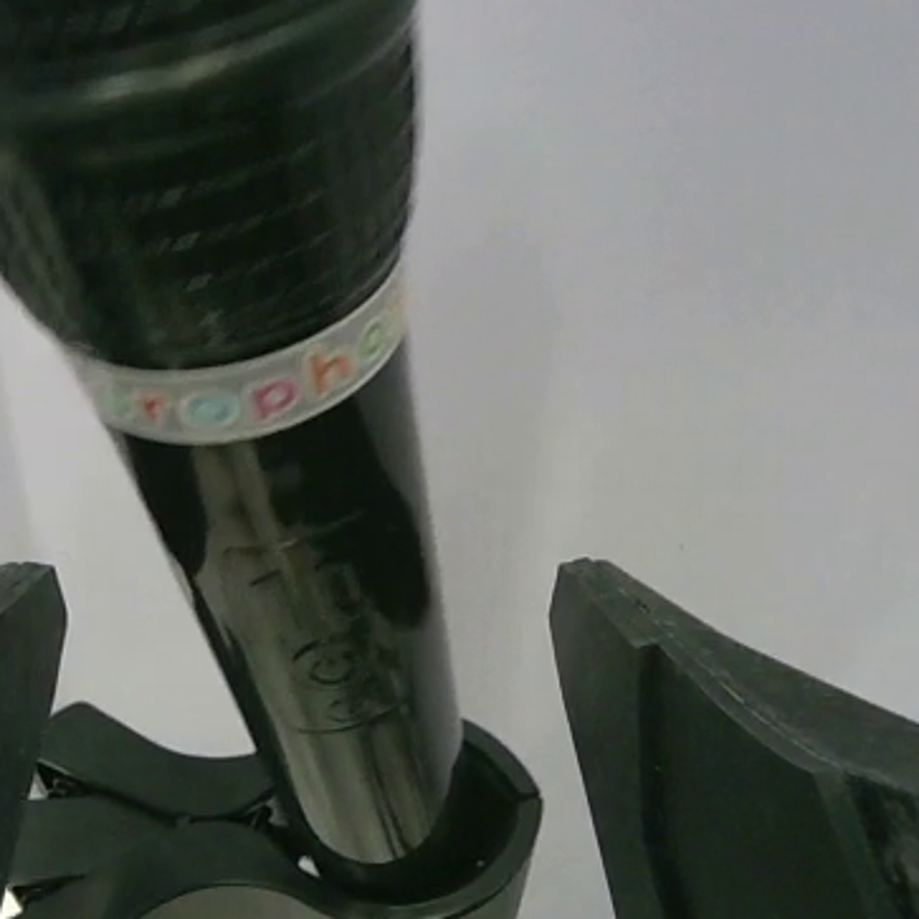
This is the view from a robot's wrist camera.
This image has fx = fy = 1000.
[request] How far do the arm's fingertips sit from the stand clip near (289, 894)? Measure in inches. Reply in plain English.
[reply] The stand clip near (289, 894) sits 2.2 inches from the gripper's fingertips.
